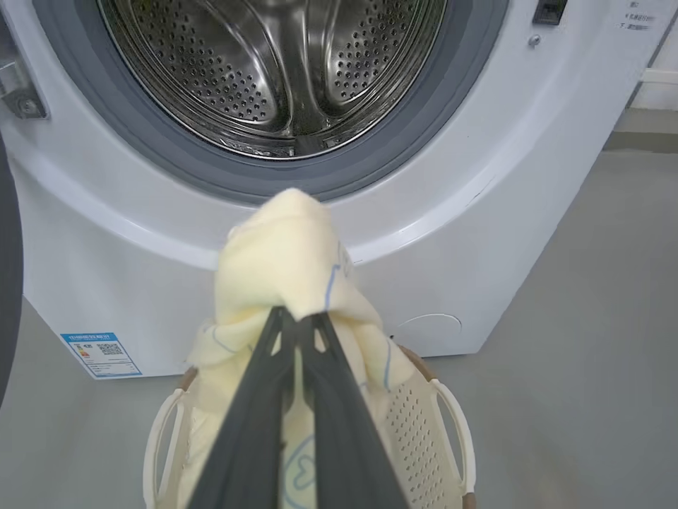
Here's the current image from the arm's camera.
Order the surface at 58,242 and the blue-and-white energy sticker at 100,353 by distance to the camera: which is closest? the surface at 58,242
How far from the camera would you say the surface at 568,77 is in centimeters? 27.7 cm
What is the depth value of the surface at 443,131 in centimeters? 30.5 cm
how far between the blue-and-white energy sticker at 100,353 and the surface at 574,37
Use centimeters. 57.9 cm
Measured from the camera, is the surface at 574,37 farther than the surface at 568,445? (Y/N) N
